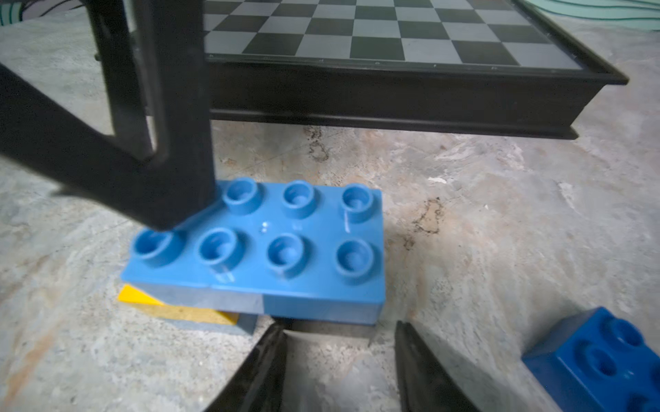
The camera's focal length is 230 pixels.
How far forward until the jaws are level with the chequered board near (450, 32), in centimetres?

approx. 17.6 cm

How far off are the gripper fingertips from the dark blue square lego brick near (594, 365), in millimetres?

approx. 85 mm

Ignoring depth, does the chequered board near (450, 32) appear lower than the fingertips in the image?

no

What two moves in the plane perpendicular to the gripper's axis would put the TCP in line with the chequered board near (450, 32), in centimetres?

9.5 cm right, 12.2 cm up

